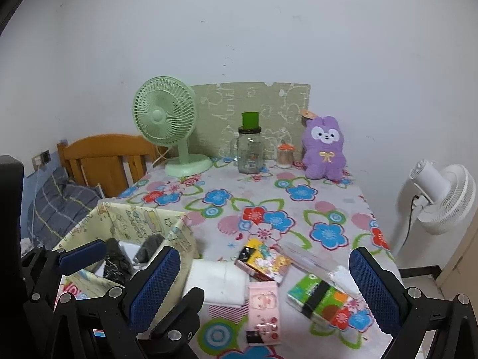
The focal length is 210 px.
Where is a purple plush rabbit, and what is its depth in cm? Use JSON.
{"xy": [324, 148], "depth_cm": 59.0}
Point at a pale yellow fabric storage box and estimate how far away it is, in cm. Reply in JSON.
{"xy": [181, 232], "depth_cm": 26.3}
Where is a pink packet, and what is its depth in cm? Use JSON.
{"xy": [263, 308], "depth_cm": 23.5}
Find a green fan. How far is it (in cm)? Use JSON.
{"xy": [169, 118], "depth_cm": 49.5}
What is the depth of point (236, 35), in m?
0.555
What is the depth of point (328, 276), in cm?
28.5
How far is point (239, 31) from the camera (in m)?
0.546
